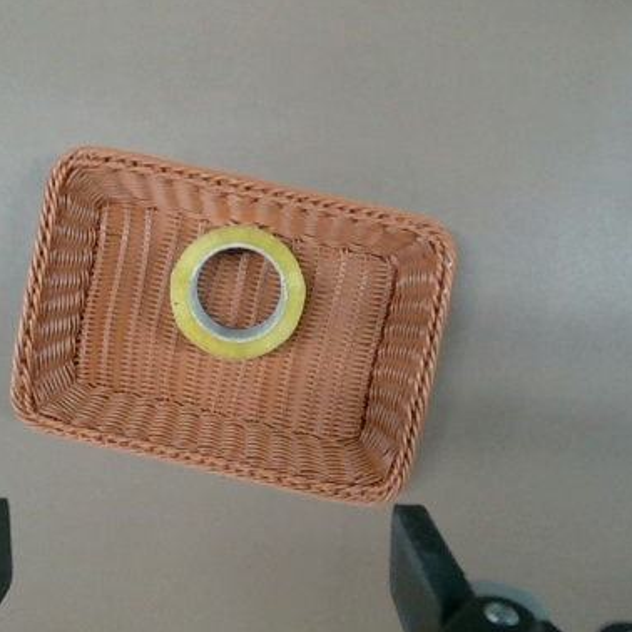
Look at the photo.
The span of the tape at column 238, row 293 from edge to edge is 113 mm.
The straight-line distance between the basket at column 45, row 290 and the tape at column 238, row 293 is 170 mm.
